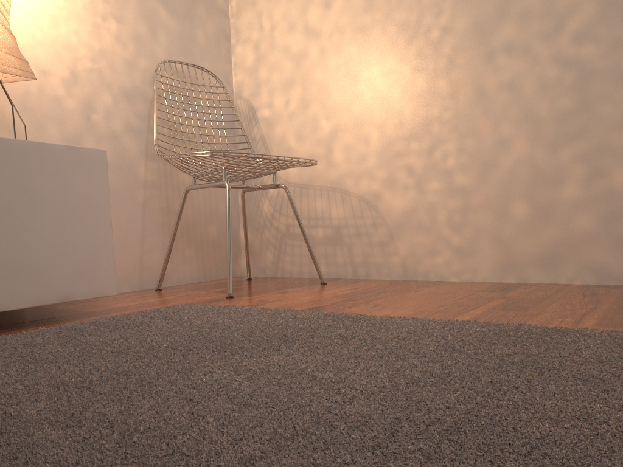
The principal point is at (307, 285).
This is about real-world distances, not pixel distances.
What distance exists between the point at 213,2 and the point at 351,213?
1.13 metres

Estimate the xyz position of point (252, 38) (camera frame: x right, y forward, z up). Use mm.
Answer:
(-243, 2393, 1101)

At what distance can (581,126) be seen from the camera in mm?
1706

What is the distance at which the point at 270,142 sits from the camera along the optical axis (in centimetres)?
240

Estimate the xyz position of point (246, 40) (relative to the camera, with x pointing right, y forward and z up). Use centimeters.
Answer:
(-27, 241, 110)

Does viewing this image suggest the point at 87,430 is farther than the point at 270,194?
No

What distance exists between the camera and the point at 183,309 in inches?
52.7

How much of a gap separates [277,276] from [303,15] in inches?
43.9

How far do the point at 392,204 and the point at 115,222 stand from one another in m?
1.05

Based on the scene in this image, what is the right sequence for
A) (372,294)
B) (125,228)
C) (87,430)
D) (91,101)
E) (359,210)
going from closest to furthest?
(87,430) < (372,294) < (91,101) < (125,228) < (359,210)

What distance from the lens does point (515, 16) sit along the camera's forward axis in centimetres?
178

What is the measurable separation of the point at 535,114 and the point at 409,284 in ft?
2.31

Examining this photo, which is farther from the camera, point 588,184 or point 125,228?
point 125,228

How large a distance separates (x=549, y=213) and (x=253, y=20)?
152cm

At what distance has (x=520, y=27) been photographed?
1775 millimetres

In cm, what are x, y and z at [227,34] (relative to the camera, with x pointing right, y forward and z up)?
(-36, 244, 114)

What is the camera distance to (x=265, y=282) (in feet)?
7.28

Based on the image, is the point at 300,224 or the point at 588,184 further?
the point at 300,224

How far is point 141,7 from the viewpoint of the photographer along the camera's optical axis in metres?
2.05

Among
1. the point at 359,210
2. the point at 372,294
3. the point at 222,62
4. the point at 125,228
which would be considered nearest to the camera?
the point at 372,294

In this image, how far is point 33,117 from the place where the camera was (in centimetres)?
172

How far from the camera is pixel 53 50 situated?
177 centimetres

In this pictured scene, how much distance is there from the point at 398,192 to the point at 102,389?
1.61 m
